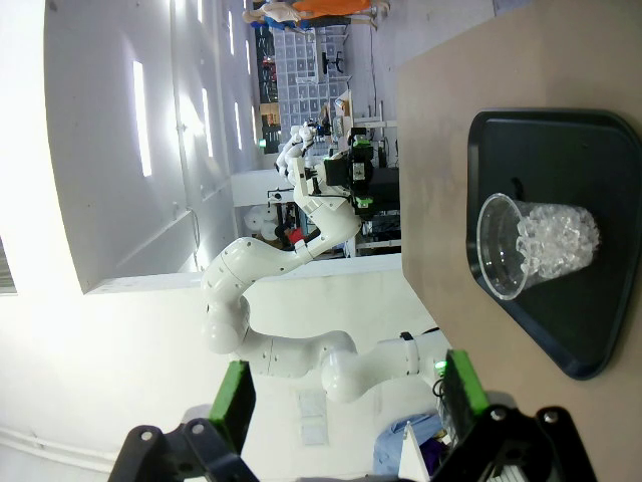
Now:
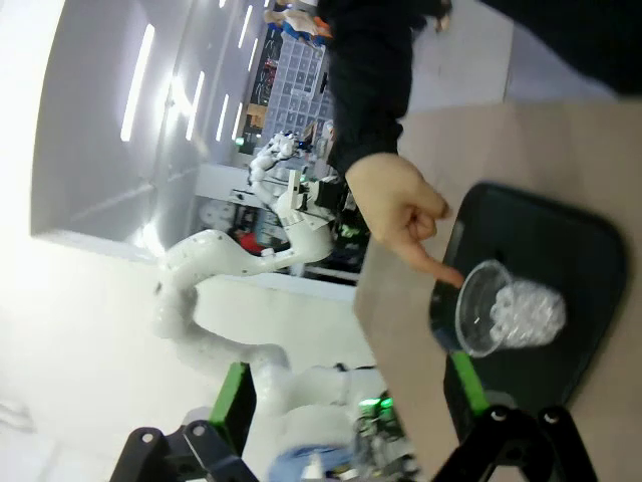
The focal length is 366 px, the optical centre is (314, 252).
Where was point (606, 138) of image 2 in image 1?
[585, 27]
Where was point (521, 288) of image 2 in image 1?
[540, 214]
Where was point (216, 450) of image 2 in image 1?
on the gripper
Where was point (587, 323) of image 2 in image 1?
[623, 234]
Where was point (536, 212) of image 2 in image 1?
[542, 128]
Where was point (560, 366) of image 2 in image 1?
[606, 287]
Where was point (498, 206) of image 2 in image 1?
[506, 133]
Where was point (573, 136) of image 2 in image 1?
[554, 36]
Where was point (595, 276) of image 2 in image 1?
[618, 180]
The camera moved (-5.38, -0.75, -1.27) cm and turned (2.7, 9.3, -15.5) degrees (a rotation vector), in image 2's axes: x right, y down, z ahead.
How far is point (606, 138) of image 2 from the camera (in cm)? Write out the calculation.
In image 1: (585, 27)
Lens distortion: too large to triangulate
Depth by eye ≈ 30.3 cm
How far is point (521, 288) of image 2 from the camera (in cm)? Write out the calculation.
In image 1: (540, 214)
Lens distortion: too large to triangulate
Depth by eye ≈ 32.5 cm
